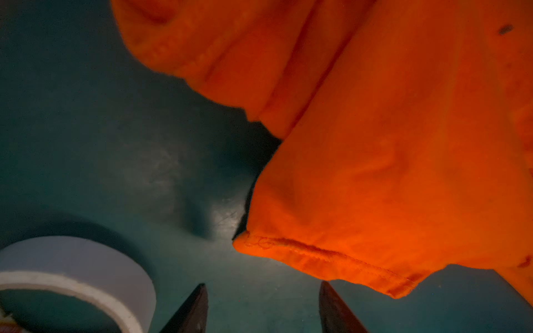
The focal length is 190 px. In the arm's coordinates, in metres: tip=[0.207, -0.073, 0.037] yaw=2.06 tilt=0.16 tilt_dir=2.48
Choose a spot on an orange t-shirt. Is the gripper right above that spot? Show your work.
Orange t-shirt: at (389, 173)
Spot straight below the gripper: (257, 245)
Gap right in the picture ~ 0.071 m
Gap up in the picture ~ 0.044 m
Picture right, in the arm's axes = (cos(yaw), sin(yaw)) = (cos(2.06), sin(2.06)) = (-0.470, 0.883)
Picture up, in the arm's axes = (-sin(yaw), cos(yaw)) = (-0.883, -0.470)
Move = gap right * picture right + gap up * picture up = 0.071 * (-0.470, 0.883) + 0.044 * (-0.883, -0.470) = (-0.072, 0.042) m
Target = tip + move = (0.207, -0.073) + (-0.072, 0.042) = (0.135, -0.031) m
Distance to move = sqrt((-0.072)**2 + 0.042**2) = 0.083 m
Lined up (within 0.02 m)? 0.083 >= 0.02, so no
